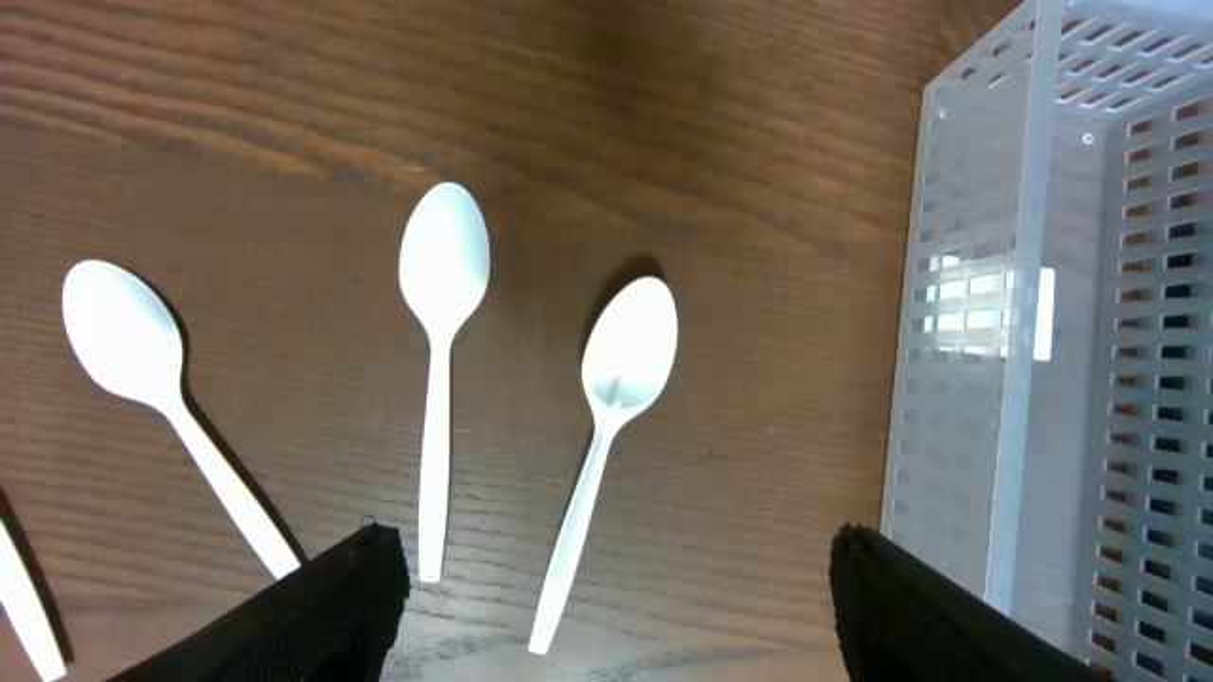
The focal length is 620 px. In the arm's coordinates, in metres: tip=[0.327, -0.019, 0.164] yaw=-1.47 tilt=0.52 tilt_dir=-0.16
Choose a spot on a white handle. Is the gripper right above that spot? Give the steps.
White handle: at (237, 499)
Going straight down, the gripper lands at: (549, 438)
Error right in the image ≈ -0.127 m
Error up in the image ≈ -0.024 m
Image right, in the arm's axes = (cos(yaw), sin(yaw)) = (cos(-1.47), sin(-1.47)) = (0.101, -0.995)
Image up, in the arm's axes = (-sin(yaw), cos(yaw)) = (0.995, 0.101)
Move = error right × image right + error up × image up = -0.127 × (0.101, -0.995) + (-0.024) × (0.995, 0.101) = (-0.037, 0.124) m
Goal = tip + move = (0.327, -0.019) + (-0.037, 0.124) = (0.290, 0.105) m
Distance to move = √((-0.037)² + 0.124²) = 0.129 m
Lined up (within 0.02 m)? 0.129 ≥ 0.02, so no
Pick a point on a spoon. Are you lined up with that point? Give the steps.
Spoon: at (633, 338)
Going straight down, the gripper lands at: (549, 438)
Error right in the image ≈ 0.035 m
Error up in the image ≈ 0.044 m
Image right, in the arm's axes = (cos(yaw), sin(yaw)) = (cos(-1.47), sin(-1.47)) = (0.101, -0.995)
Image up, in the arm's axes = (-sin(yaw), cos(yaw)) = (0.995, 0.101)
Move = error right × image right + error up × image up = 0.035 × (0.101, -0.995) + 0.044 × (0.995, 0.101) = (0.047, -0.030) m
Goal = tip + move = (0.327, -0.019) + (0.047, -0.030) = (0.374, -0.049) m
Distance to move = √(0.047² + (-0.030)²) = 0.056 m
Lined up (within 0.02 m)? 0.056 ≥ 0.02, so no
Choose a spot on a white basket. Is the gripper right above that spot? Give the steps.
White basket: at (1050, 472)
Going straight down, the gripper lands at: (549, 438)
Error right in the image ≈ 0.245 m
Error up in the image ≈ -0.018 m
Image right, in the arm's axes = (cos(yaw), sin(yaw)) = (cos(-1.47), sin(-1.47)) = (0.101, -0.995)
Image up, in the arm's axes = (-sin(yaw), cos(yaw)) = (0.995, 0.101)
Move = error right × image right + error up × image up = 0.245 × (0.101, -0.995) + (-0.018) × (0.995, 0.101) = (0.007, -0.246) m
Goal = tip + move = (0.327, -0.019) + (0.007, -0.246) = (0.334, -0.265) m
Distance to move = √(0.007² + (-0.246)²) = 0.246 m
Lined up (within 0.02 m)? 0.246 ≥ 0.02, so no
